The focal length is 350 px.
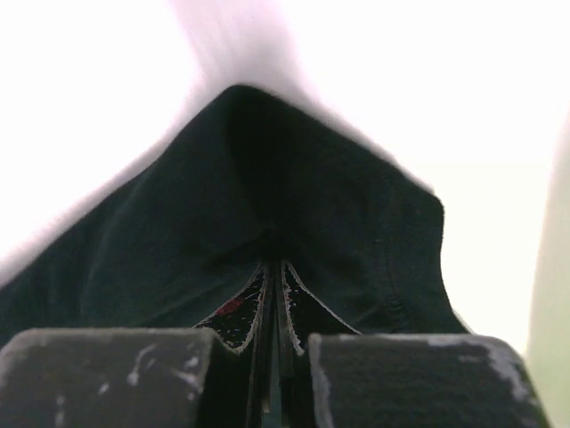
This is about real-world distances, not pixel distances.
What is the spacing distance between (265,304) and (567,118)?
10.9cm

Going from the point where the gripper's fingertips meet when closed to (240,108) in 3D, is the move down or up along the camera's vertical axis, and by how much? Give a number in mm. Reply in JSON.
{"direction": "up", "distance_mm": 54}

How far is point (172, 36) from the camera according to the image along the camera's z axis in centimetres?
9.7

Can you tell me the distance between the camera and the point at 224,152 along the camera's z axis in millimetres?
118

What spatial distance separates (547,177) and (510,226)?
22 millimetres

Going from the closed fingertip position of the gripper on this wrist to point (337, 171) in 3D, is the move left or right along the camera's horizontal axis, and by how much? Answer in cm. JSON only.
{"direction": "right", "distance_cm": 2.2}

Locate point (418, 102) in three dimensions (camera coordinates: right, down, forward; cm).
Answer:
(4.1, -3.5, 10.6)

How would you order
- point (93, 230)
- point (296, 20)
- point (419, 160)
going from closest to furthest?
point (296, 20), point (419, 160), point (93, 230)

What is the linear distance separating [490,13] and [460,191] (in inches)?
2.21

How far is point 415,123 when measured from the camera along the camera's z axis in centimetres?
11.0

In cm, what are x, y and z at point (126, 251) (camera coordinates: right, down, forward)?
(-6.2, 1.3, 13.6)

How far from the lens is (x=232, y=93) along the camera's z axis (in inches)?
4.18

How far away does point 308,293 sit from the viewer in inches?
4.00

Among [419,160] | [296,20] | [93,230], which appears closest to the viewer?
[296,20]

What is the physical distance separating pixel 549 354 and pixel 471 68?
173mm

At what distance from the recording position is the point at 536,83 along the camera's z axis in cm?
10.1

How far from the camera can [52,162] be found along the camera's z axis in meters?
0.122

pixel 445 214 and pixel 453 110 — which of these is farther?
pixel 445 214

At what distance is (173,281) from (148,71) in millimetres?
80

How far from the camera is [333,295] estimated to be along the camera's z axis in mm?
150

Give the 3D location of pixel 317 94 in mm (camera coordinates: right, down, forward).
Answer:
(10, -37, 105)

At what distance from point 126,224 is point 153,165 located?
27 mm

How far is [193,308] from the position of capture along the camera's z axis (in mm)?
148

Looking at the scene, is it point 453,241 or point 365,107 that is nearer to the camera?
point 365,107

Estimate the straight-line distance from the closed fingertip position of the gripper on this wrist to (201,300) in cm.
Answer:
3.5

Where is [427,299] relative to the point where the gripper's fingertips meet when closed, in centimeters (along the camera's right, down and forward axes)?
(6.8, 1.7, 0.8)

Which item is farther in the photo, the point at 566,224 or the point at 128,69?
the point at 566,224
